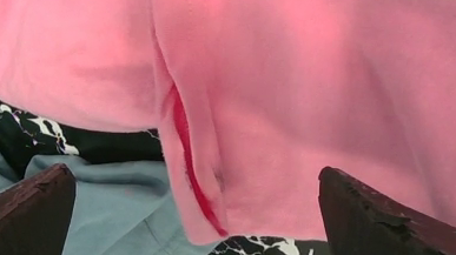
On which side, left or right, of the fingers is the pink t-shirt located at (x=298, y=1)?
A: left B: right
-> B: right
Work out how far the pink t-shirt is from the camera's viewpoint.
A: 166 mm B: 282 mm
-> A: 166 mm
